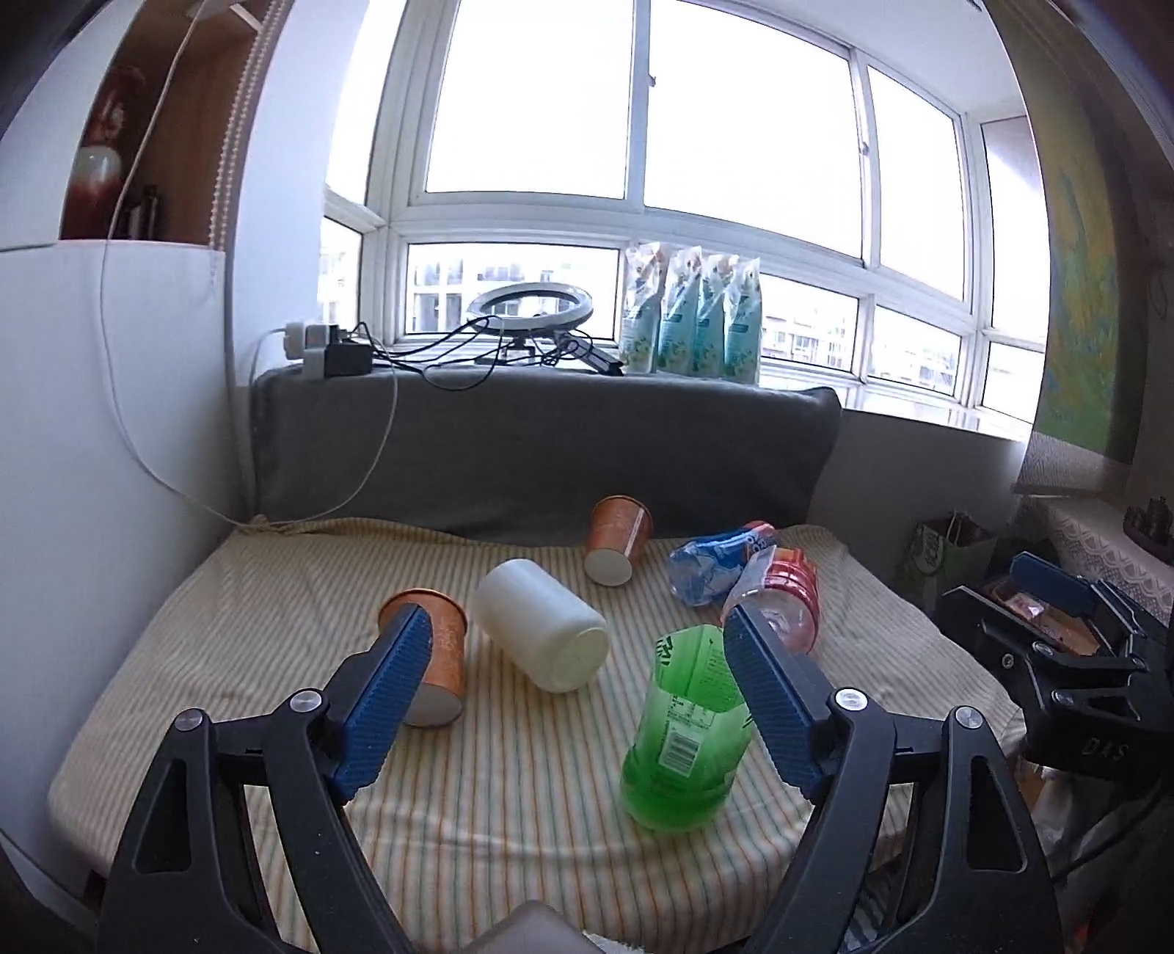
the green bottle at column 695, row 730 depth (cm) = 17.0
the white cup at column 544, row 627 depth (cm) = 29.6
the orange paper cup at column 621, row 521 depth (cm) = 46.7
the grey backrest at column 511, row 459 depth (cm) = 54.8
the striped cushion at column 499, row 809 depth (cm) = 21.3
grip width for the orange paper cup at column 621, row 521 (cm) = 5.8
